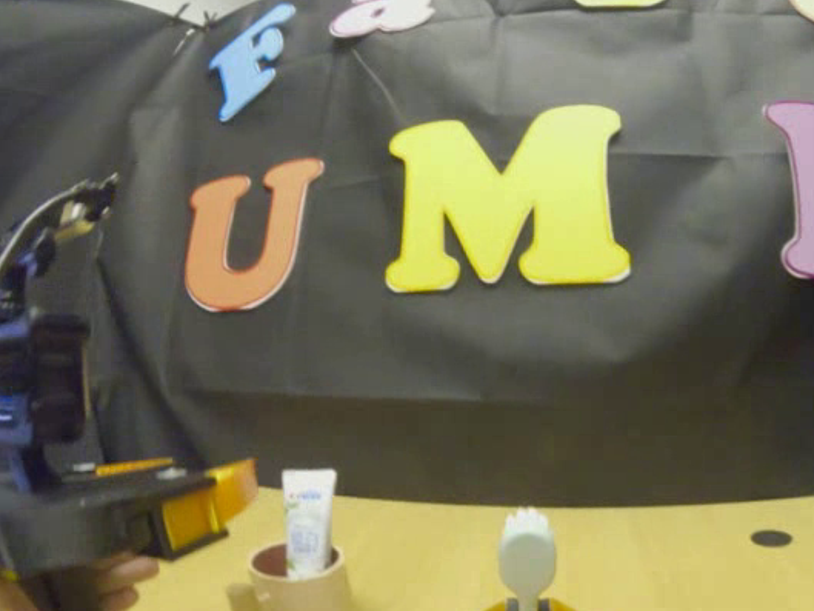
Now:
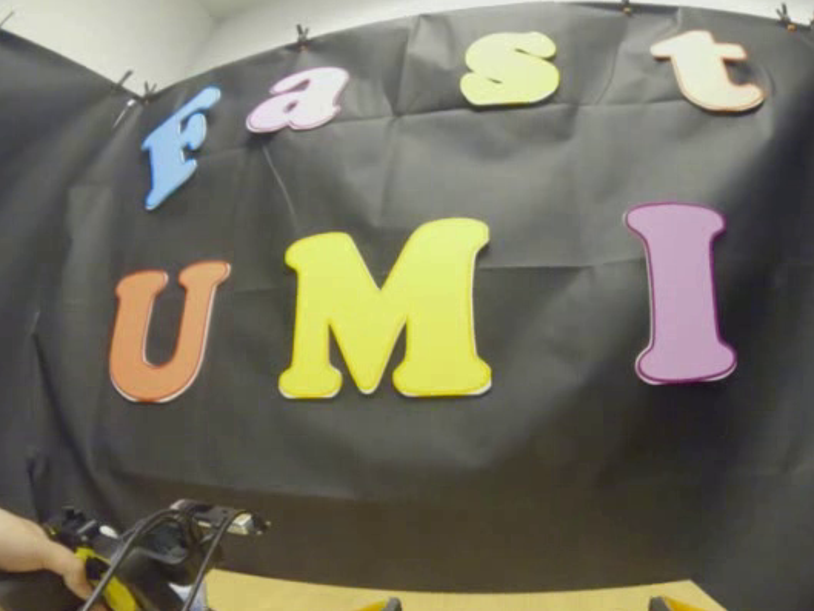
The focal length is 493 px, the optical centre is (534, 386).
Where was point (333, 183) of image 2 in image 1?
[437, 77]
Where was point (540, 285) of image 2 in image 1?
[677, 173]
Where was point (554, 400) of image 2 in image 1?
[698, 290]
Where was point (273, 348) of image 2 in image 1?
[377, 241]
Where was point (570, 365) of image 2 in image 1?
[714, 253]
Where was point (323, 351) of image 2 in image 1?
[438, 240]
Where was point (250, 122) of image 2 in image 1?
[333, 29]
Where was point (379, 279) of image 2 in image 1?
[499, 163]
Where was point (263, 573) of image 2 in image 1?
[370, 494]
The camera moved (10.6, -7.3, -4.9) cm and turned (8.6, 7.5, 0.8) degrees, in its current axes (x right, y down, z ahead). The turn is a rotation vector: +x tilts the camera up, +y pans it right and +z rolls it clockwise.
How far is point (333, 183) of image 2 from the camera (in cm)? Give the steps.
Same point in image 1: (437, 77)
Lens distortion: too large to triangulate
Estimated depth ≈ 81.0 cm
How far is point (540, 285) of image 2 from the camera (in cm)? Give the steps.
Same point in image 1: (677, 173)
Lens distortion: too large to triangulate
Estimated depth ≈ 74.4 cm
